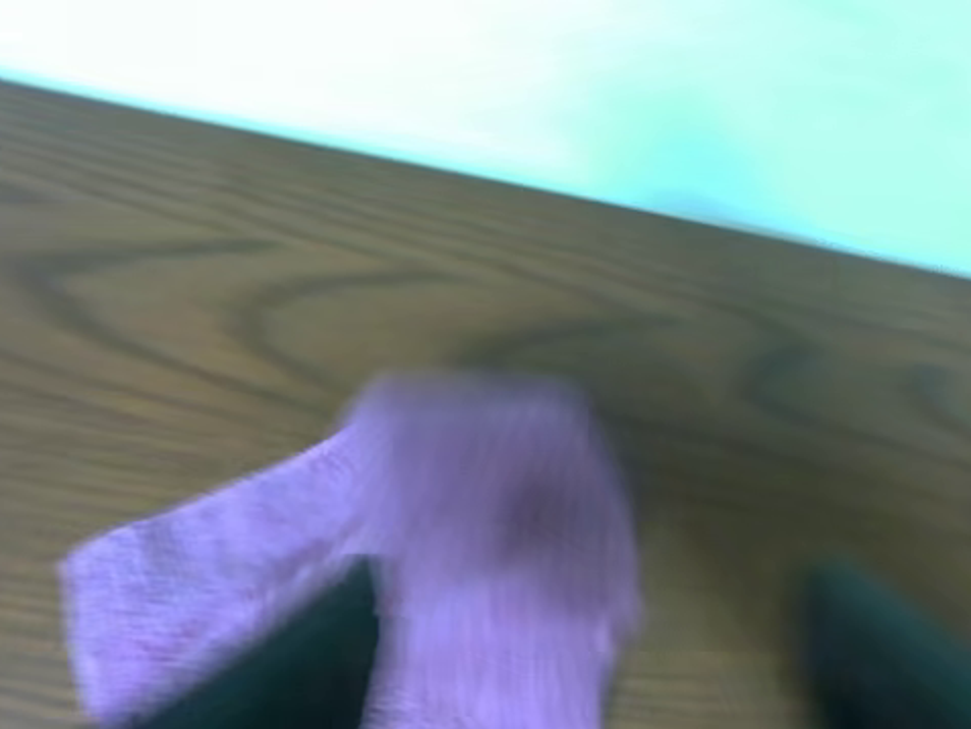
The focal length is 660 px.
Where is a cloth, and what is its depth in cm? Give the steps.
Pixel: (459, 481)
Endpoints: (72, 554), (634, 554)
Span in the image = 634 - 72 = 562 px
Actual span ≈ 21.8 cm
Depth = focal length * actual span / span in the image = 660 * 21.8 / 562 = 25.6 cm
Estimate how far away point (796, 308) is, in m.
0.36
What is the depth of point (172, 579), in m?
0.25
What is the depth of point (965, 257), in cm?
38.7
